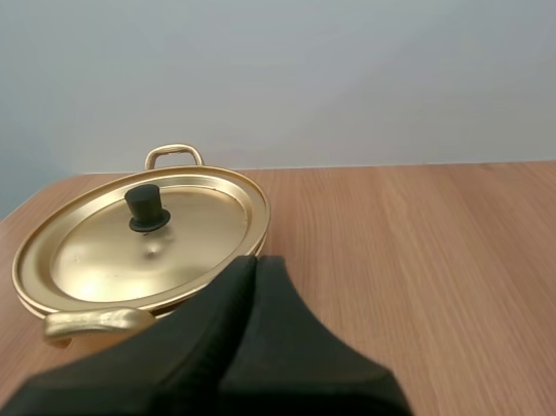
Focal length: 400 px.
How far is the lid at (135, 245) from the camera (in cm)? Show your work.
Physical size ≈ 16.8 cm
Edge pixels: (31, 311), (246, 176)
Apparent size = √((246 − 31)² + (311 − 176)²) = 254 px
Depth = focal length × physical size ÷ apparent size = 400 × 16.8 ÷ 254 = 26.5 cm
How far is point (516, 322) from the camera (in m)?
0.277
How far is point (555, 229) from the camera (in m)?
0.366
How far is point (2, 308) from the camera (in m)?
0.316
